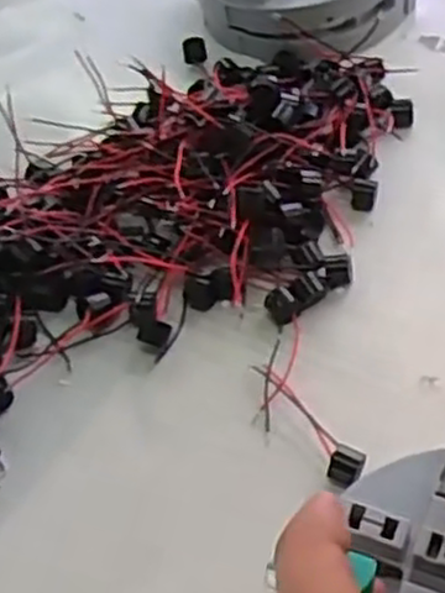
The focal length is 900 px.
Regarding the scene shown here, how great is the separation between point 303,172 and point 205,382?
0.096 m

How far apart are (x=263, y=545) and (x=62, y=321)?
0.397 ft

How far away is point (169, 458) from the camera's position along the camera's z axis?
1.005ft

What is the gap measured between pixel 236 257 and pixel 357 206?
63 mm

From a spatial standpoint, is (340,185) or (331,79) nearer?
(340,185)

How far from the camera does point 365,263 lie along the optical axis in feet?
1.148

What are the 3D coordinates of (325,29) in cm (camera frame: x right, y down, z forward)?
(4.9, -12.8, 42.5)

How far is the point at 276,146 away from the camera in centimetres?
36.2

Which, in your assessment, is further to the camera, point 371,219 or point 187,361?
point 371,219

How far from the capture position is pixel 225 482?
29.9 centimetres

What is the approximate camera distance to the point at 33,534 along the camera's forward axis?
29.4 centimetres

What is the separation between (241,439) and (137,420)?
1.48 inches

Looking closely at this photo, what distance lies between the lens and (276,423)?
1.010 ft

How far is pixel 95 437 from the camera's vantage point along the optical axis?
1.030 ft

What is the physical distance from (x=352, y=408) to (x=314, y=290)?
51 mm

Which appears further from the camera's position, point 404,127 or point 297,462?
point 404,127

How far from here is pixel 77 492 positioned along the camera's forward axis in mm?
302

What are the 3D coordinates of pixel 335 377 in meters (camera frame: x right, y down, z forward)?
(0.040, 0.029, 0.317)

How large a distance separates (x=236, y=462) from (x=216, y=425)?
0.051ft

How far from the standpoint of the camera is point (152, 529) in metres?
0.291

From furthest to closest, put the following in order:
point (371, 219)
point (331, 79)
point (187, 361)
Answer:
1. point (331, 79)
2. point (371, 219)
3. point (187, 361)

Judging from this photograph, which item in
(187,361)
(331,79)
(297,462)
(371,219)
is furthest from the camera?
(331,79)

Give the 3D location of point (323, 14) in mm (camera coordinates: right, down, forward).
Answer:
(48, -134, 420)
